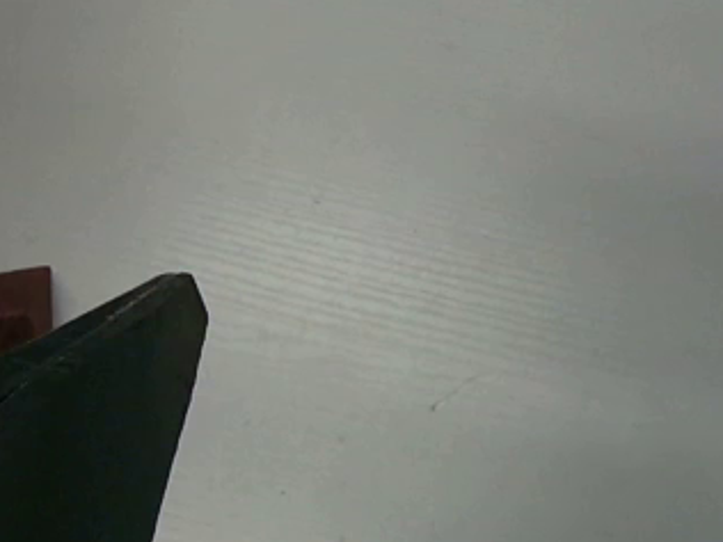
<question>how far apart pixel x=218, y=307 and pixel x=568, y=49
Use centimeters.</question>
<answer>17.1 centimeters</answer>
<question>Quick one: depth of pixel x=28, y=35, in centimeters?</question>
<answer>38.9 centimeters</answer>
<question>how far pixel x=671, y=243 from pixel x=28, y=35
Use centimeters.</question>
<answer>27.9 centimeters</answer>
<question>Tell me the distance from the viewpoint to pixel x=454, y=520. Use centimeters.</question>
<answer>33.2 centimeters</answer>
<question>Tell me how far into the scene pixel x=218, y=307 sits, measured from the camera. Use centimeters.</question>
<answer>35.8 centimeters</answer>
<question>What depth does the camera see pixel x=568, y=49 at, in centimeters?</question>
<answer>34.9 centimeters</answer>
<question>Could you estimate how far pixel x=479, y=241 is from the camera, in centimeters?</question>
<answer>34.5 centimeters</answer>
